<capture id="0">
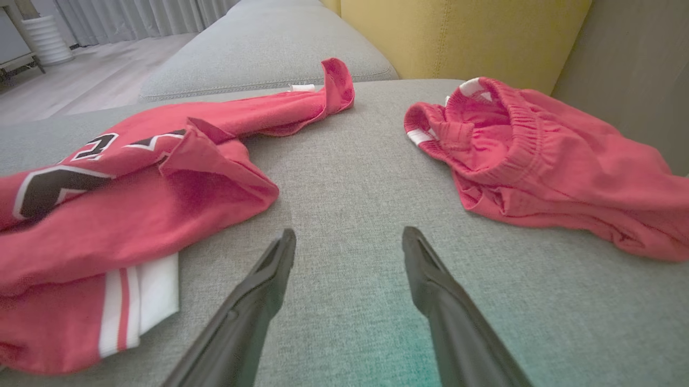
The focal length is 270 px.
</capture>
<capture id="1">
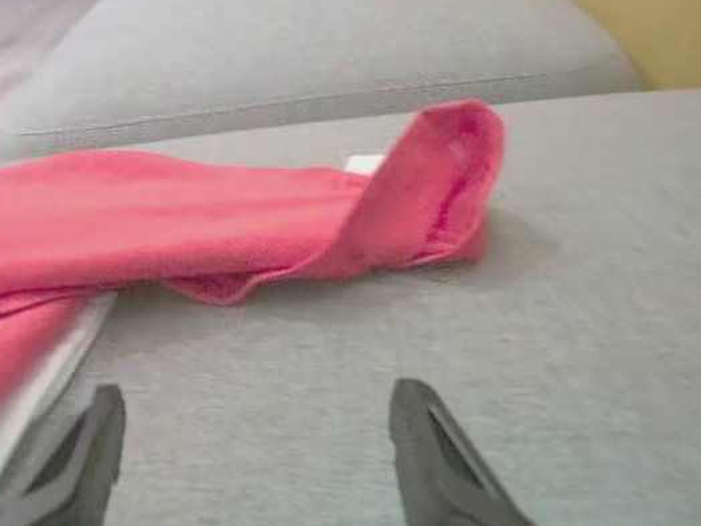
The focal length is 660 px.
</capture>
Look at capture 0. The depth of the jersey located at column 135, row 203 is 15 centimetres.
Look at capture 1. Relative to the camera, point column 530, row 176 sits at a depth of 30 centimetres.
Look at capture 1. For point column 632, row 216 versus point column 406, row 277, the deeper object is point column 632, row 216.
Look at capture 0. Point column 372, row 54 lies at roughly 59 centimetres from the camera.
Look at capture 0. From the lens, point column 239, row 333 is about 7 centimetres away.
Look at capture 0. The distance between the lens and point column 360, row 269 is 15 centimetres.
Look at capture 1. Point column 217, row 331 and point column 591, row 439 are 11 centimetres apart.
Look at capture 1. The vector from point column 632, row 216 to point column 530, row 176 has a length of 5 centimetres.
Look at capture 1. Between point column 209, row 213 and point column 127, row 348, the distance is 6 centimetres.
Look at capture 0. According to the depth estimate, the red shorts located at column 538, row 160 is 15 centimetres from the camera.
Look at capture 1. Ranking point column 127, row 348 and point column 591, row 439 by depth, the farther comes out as point column 127, row 348.
